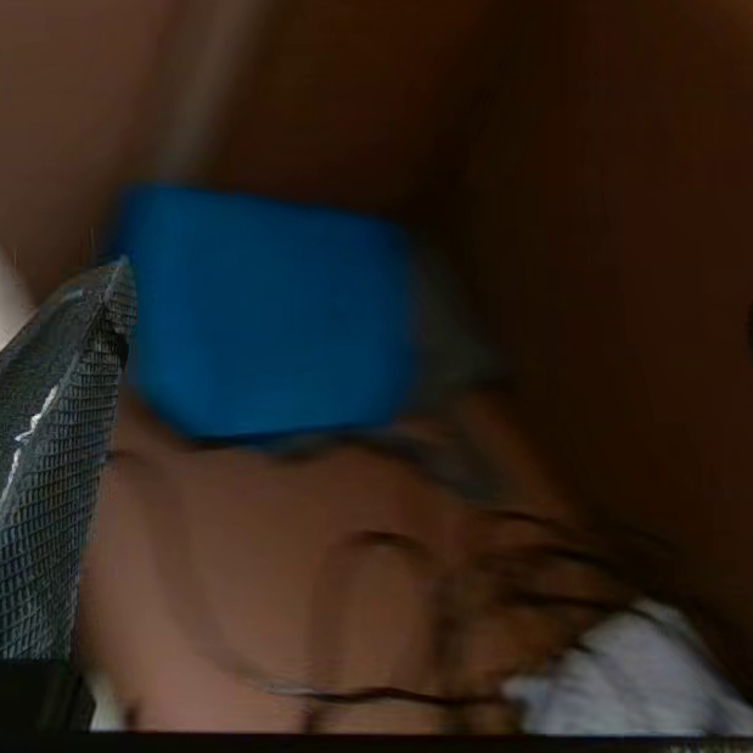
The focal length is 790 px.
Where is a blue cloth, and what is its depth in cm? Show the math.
Location: (263, 309)
Edges: (252, 443), (277, 201)
Size in the image = √((277 − 252)² + (443 − 201)²) = 243 px
True size ≈ 22.9 cm
Distance = focal length × true size ÷ size in the image = 790 × 22.9 ÷ 243 = 74.4 cm
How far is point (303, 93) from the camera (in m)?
0.723
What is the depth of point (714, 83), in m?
0.586
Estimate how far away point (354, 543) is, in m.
0.724
